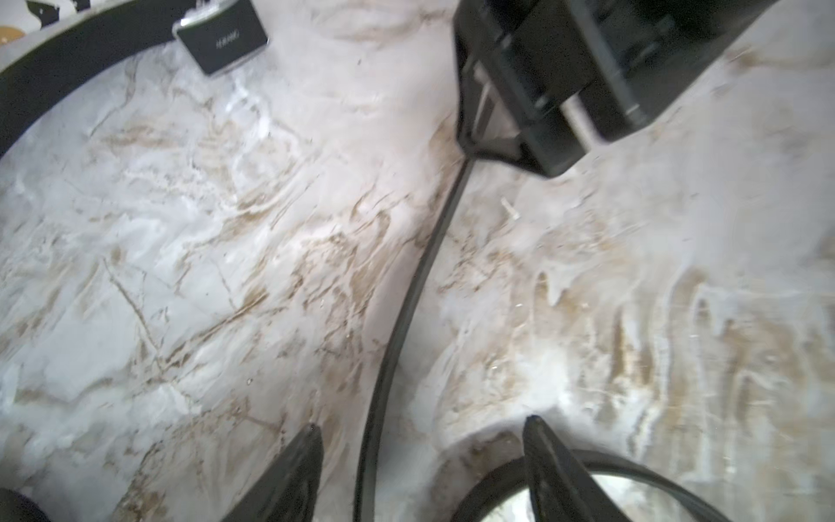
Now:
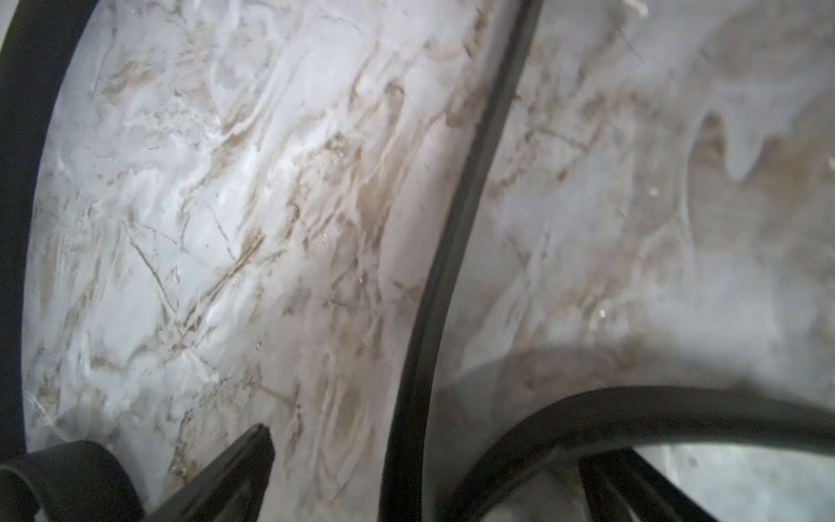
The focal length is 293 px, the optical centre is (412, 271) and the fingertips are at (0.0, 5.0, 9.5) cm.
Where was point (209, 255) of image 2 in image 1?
[208, 302]
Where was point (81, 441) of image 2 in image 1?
out of view
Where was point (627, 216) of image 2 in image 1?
[507, 316]
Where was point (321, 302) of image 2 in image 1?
[313, 349]
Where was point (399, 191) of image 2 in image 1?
[381, 280]
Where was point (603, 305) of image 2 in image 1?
[495, 362]
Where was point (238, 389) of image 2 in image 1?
[221, 420]
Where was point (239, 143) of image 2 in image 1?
[254, 220]
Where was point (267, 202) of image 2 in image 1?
[274, 269]
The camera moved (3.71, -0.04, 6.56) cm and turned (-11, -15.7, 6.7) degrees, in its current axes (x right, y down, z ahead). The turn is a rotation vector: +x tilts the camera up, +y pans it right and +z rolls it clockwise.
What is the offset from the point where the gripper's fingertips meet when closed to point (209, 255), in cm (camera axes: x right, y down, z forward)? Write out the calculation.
In image 1: (208, 302)
Lens distortion: small
With the camera's turn undone = (208, 302) rotated by (11, 15.7, -6.7) degrees = (312, 261)
Parallax in x = 312 - 209 = 103 px
Pixels from centre = 312 - 412 = -100 px
Depth = (focal length * move right - pixels from centre * move ahead) / parallax = (293 * 3.71 - (-100) * 6.56) / 103 = (1087.03 - (-656)) / 103 = 1743.03 / 103 = 16.9 cm
Right of the camera = (x - centre x) * depth / focal length = (209 - 412) * 16.9 / 293 = -11.7 cm
Down from the camera = (y - centre y) * depth / focal length = (255 - 271) * 16.9 / 293 = -0.9 cm
Offset = (right, down, depth) - fingertips = (-11.7, -0.9, 16.9) - (0.0, 5.0, 9.5) = (-11.7, -5.9, 7.4) cm
Between the fingers? no
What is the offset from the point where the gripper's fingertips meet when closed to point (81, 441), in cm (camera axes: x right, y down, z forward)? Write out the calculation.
In image 1: out of view, so can't triangulate
Depth by eye ~ 19.6 cm
Right of the camera ~ -22.3 cm
Down from the camera ~ 10.7 cm
Offset = (right, down, depth) - fingertips = (-22.3, 10.7, 19.6) - (0.0, 5.0, 9.5) = (-22.3, 5.7, 10.1) cm
Between the fingers? no
